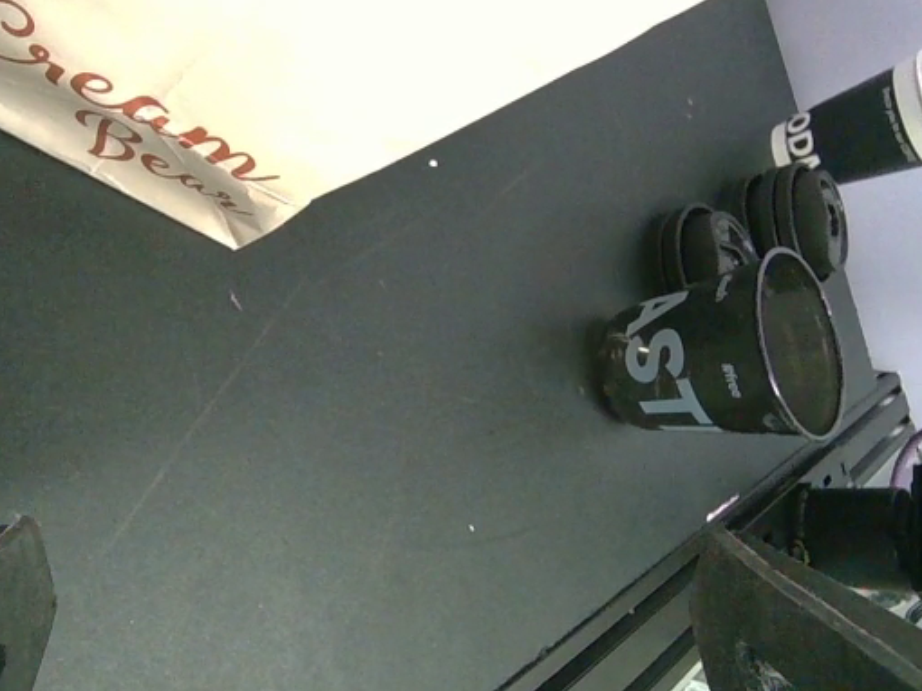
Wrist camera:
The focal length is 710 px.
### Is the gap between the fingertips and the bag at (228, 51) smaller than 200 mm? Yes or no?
yes

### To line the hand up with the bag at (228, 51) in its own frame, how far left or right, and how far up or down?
34 mm to the left / 58 mm up

